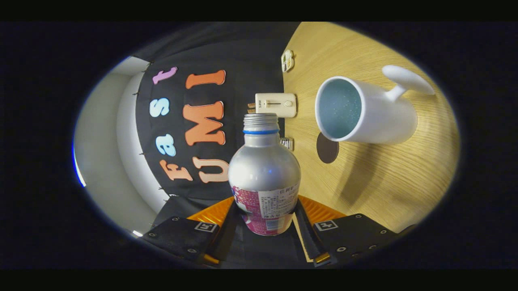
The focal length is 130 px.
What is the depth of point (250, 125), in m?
0.099
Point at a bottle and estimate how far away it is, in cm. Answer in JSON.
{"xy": [263, 166], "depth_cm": 9.7}
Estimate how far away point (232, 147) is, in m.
0.982
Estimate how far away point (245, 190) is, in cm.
9.9
